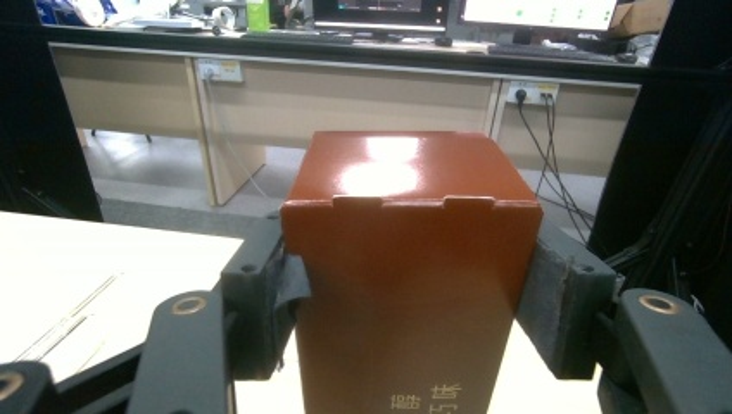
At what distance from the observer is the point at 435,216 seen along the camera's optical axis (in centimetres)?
7.0

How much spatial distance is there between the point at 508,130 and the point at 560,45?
0.531 m

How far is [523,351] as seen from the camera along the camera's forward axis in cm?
33.1

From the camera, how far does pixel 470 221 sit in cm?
7.1

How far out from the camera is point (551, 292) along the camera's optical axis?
74 mm

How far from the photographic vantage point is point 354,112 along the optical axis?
1.462m

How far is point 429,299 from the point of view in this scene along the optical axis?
0.078 meters

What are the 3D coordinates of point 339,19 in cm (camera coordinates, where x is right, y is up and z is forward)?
(-11.3, 82.9, 163.2)

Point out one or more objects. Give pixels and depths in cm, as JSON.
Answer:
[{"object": "tall reddish-brown carton", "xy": [411, 276], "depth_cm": 7.6}]

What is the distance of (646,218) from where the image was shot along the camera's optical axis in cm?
111.0

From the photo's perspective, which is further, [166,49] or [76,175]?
[76,175]

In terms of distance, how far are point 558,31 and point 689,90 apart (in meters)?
0.799

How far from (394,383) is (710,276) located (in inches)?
54.02

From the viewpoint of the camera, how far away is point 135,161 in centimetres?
206.3

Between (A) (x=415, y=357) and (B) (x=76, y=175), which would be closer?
(A) (x=415, y=357)

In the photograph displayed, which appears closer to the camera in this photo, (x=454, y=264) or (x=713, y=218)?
(x=454, y=264)

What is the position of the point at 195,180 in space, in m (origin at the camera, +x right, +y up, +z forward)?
(-0.869, 0.150, 1.921)

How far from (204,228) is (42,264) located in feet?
3.967
